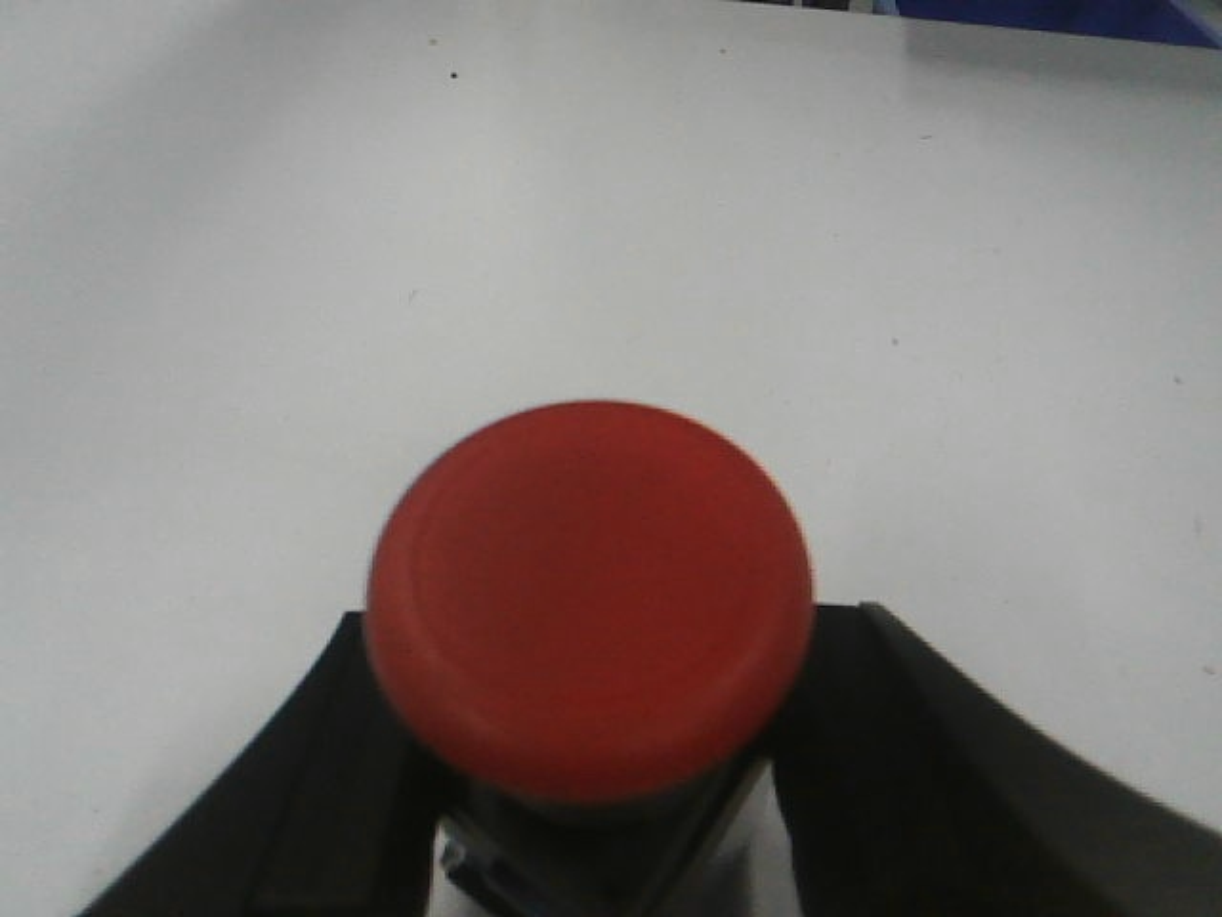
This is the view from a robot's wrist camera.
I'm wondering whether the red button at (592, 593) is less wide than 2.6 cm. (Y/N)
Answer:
N
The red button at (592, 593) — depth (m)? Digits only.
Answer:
0.08
